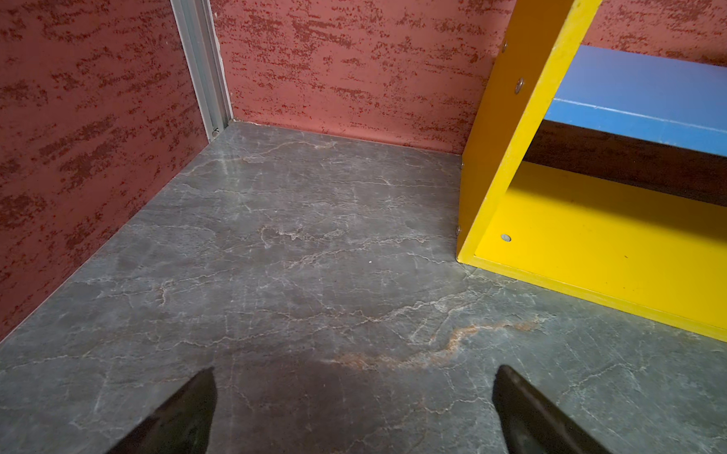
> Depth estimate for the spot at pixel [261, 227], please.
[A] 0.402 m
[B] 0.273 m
B
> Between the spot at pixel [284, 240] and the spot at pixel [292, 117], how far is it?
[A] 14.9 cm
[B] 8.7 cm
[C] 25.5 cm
C
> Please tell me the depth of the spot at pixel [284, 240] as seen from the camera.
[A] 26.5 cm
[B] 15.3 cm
A
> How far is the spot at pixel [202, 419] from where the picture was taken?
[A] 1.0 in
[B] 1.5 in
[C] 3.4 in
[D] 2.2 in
C
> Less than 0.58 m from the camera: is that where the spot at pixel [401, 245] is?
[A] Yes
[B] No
A
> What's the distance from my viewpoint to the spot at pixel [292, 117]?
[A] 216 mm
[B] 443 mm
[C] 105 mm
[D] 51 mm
B
